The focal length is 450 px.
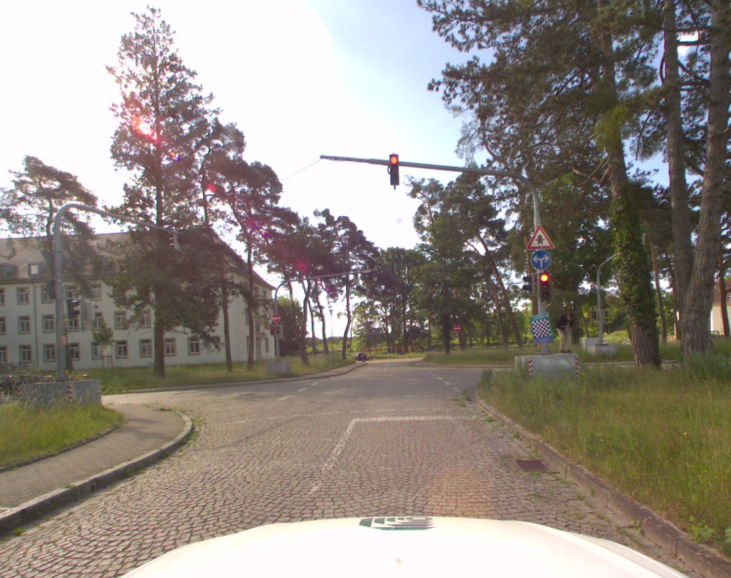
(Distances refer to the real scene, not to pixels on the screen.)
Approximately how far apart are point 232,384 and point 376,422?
60.6 ft

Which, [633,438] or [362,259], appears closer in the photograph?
[633,438]

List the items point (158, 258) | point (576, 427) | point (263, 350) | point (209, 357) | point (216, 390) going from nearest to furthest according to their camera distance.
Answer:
point (576, 427), point (216, 390), point (158, 258), point (209, 357), point (263, 350)

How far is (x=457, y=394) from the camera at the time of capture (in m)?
13.7

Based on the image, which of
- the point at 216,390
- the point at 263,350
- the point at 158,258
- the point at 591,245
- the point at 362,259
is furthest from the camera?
the point at 263,350

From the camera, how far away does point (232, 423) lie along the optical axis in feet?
36.5

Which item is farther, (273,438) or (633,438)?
(273,438)

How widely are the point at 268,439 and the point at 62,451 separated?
3.36 m

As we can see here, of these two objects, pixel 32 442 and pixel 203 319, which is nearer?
pixel 32 442

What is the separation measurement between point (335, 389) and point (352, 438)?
10645 millimetres

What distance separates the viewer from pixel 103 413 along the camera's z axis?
1182 cm

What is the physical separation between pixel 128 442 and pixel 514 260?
32.0 m

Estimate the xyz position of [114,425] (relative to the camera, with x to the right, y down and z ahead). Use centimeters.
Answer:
(-585, 318, 1052)

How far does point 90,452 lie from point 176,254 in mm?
21899

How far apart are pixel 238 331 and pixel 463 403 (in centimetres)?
4716

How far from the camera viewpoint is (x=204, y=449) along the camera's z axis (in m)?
7.85

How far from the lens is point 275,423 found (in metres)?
10.1

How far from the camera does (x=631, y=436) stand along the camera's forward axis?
5.08 metres

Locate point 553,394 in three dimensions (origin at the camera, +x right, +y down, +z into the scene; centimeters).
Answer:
(385, 212, 880)

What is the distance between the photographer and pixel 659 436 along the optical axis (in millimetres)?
4968

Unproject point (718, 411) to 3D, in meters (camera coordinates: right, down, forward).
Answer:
(5.41, 1.83, 6.41)

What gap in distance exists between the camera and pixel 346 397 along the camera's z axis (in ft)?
47.6

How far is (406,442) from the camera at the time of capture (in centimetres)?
699
